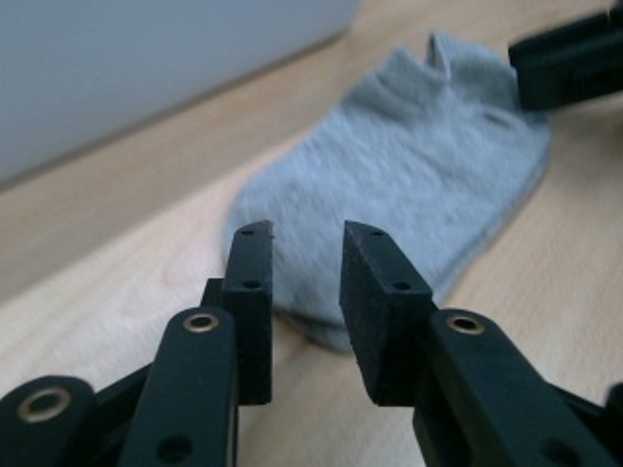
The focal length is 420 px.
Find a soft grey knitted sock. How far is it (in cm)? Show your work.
Location: (417, 164)
Endpoints: (329, 117), (465, 267)
Size in pixels = √((465 - 329)² + (267 - 117)²) = 202 px
Real size ≈ 8.2 cm
Distance = focal length × real size / size in pixels = 420 × 8.2 / 202 = 17.0 cm
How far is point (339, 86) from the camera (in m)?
0.217
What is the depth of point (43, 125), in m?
0.145
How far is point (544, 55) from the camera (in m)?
0.190
